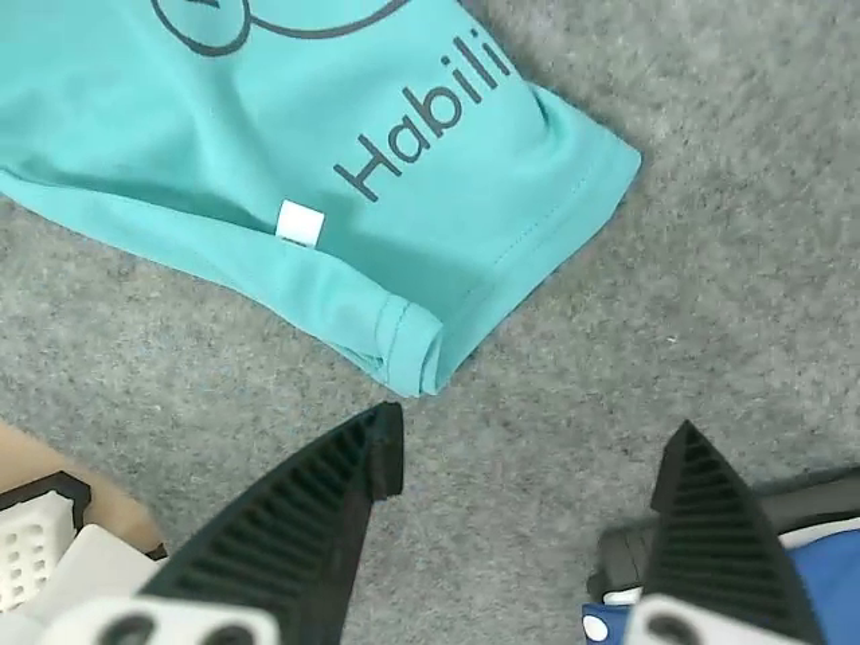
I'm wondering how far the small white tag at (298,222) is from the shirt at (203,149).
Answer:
About 0.038 metres
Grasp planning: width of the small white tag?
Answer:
About 0.014 metres
